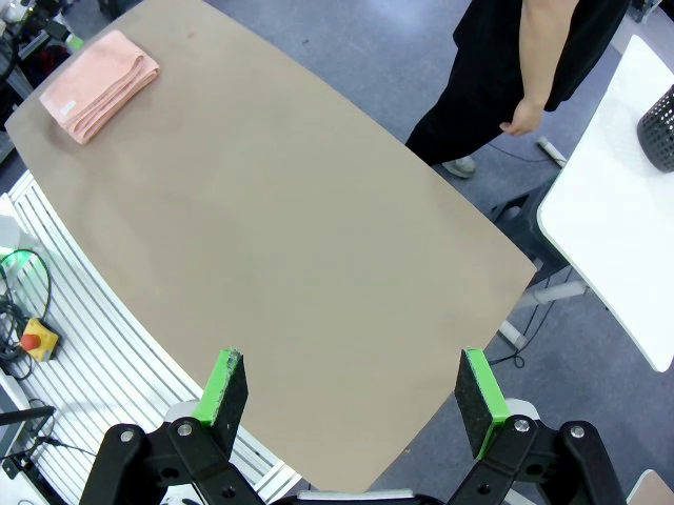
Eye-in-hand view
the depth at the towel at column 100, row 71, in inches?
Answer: 26.0 inches
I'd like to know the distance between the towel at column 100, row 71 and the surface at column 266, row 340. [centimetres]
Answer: 69.6 centimetres
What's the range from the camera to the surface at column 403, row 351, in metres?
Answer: 0.656 metres
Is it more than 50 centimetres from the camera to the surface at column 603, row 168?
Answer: yep
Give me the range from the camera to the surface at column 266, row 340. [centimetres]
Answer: 63.6 centimetres
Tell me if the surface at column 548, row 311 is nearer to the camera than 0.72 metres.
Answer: nope
